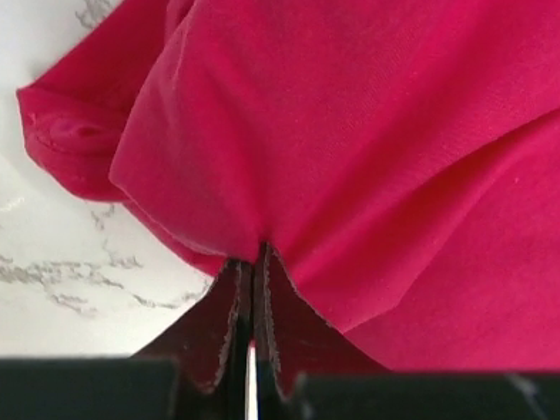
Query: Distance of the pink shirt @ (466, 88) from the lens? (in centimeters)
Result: 15.9 cm
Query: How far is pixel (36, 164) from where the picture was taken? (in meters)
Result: 0.197 m
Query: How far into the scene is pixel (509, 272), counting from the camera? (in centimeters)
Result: 18.8 cm
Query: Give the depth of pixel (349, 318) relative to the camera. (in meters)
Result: 0.179 m
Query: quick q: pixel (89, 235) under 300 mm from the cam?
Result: yes
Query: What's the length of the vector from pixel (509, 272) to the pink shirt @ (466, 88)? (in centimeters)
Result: 6.6 cm
